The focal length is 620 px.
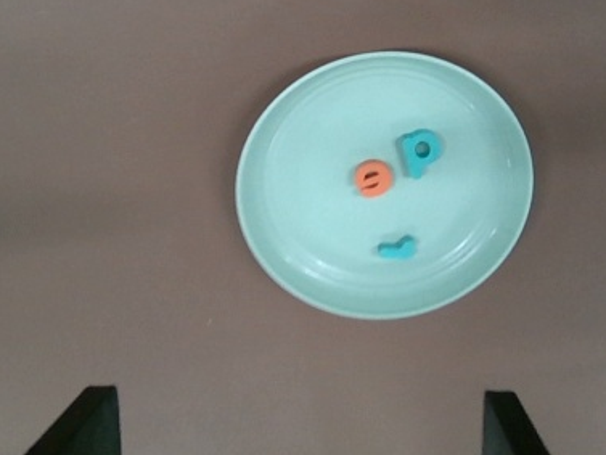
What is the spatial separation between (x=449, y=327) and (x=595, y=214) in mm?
142

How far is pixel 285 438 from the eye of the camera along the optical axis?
560 millimetres

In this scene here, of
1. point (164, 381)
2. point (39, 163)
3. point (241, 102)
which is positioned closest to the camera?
point (241, 102)

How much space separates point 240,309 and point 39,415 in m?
0.208

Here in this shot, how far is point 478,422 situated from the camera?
1.786 feet

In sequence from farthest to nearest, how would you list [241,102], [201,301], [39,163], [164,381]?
[164,381] → [201,301] → [39,163] → [241,102]

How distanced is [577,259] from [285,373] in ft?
0.820

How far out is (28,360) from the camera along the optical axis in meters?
0.526

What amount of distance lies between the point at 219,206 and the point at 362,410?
22.4cm

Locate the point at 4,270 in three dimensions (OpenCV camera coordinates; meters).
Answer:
(-0.223, 0.032, 0.484)

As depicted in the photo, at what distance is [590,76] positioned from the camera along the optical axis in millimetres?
392

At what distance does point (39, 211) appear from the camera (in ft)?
1.502

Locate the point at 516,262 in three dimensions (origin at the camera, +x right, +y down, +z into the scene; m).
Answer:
(0.162, 0.027, 0.465)

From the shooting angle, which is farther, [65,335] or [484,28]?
[65,335]

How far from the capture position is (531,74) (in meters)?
0.394

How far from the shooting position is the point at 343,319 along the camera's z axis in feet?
1.625

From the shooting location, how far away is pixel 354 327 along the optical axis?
1.635 feet

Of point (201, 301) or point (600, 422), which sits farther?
point (600, 422)

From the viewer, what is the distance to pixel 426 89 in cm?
39.5

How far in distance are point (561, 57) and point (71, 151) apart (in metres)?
0.335

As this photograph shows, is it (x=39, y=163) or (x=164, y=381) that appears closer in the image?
(x=39, y=163)

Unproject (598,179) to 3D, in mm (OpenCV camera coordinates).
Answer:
(211, -34, 428)

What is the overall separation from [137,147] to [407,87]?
0.187 m
